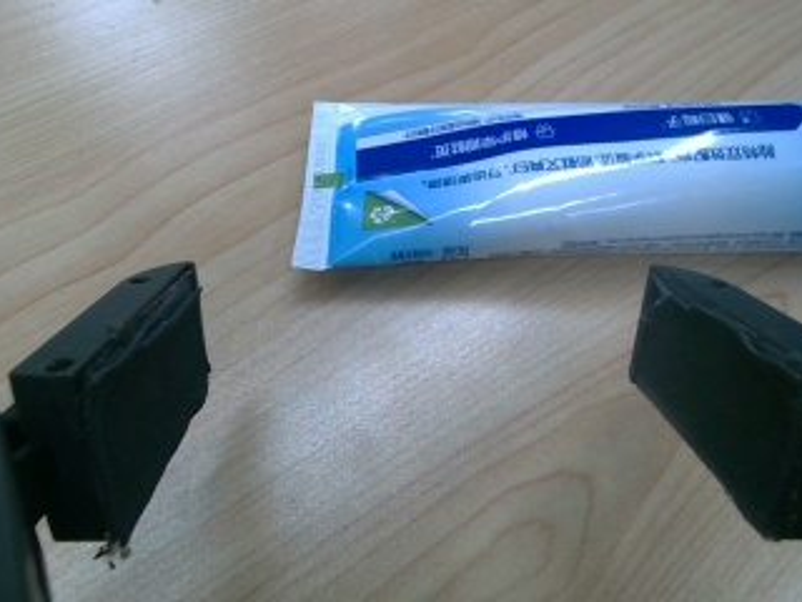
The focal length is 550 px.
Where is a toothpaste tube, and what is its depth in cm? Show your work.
Location: (442, 181)
Edges: (604, 107), (605, 253)
Size in the image = √((605 − 604)² + (253 − 107)²) = 146 px
Real size ≈ 3.6 cm
Distance = focal length × real size ÷ size in the image = 550 × 3.6 ÷ 146 = 13.6 cm
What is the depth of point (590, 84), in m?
0.181
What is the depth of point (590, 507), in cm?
11.6
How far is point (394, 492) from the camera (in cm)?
11.6
